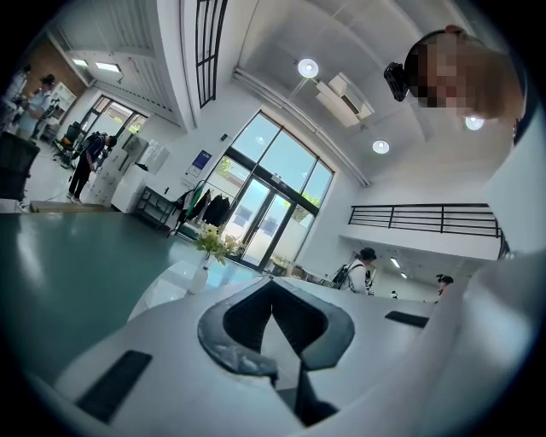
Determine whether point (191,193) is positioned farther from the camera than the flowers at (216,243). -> yep
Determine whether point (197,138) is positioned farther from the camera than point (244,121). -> nope
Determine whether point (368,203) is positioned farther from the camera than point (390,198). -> yep
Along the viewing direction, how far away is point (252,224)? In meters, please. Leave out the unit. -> 3.66
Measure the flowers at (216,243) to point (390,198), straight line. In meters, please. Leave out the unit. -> 5.27
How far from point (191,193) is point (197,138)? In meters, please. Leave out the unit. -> 1.47
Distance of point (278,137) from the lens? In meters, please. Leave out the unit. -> 3.91
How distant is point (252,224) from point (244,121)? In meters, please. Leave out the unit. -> 2.99
